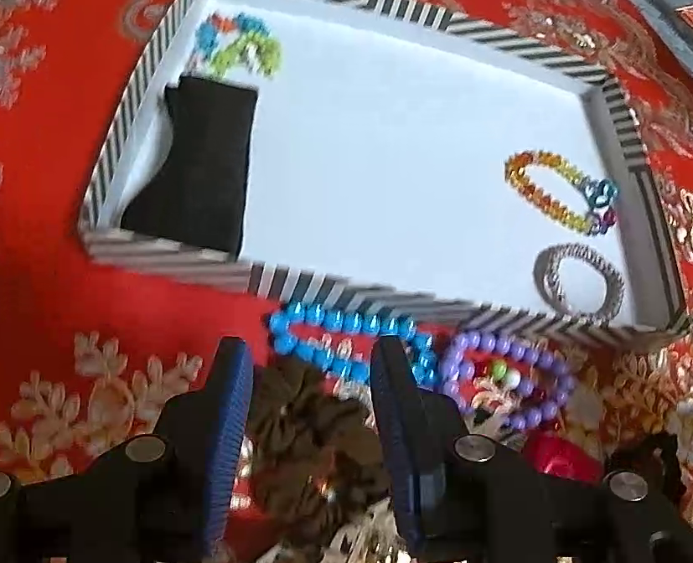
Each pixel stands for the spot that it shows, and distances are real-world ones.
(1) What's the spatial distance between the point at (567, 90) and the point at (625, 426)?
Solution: 26.9 centimetres
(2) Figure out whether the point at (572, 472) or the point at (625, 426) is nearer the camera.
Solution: the point at (572, 472)
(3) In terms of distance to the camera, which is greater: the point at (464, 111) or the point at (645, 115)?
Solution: the point at (645, 115)
